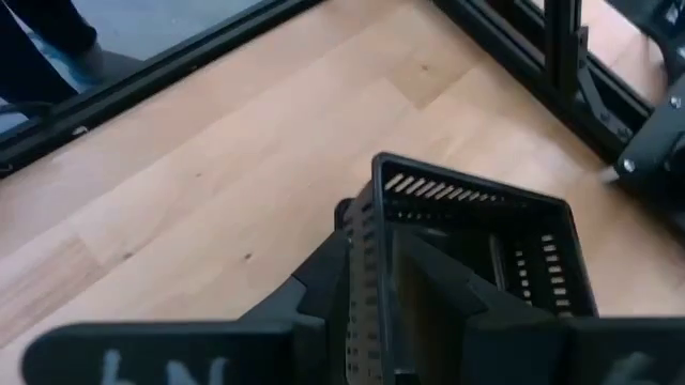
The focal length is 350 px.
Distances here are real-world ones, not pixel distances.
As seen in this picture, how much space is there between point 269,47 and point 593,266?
336 millimetres

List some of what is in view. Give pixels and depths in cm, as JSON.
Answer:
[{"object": "top black basket", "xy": [514, 263], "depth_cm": 25.3}]

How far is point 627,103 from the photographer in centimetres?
33.1

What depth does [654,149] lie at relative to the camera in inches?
12.16

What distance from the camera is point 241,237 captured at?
0.242m

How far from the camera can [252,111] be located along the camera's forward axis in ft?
0.916

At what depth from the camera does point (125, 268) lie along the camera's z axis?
8.69 inches

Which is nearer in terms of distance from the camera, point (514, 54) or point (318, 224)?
point (318, 224)

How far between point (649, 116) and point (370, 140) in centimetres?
27.2

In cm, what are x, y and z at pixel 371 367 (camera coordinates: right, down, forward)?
(1.3, 7.8, 15.4)

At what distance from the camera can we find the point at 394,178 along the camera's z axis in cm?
19.5

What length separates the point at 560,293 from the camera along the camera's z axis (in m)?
0.222

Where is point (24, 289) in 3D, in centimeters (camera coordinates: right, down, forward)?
(-19.1, 5.7, 20.5)

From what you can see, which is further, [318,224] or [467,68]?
[467,68]

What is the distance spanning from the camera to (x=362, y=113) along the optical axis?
29.9cm

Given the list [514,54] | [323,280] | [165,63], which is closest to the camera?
[323,280]

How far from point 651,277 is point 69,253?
17.62 inches

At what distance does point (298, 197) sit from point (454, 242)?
0.393 feet
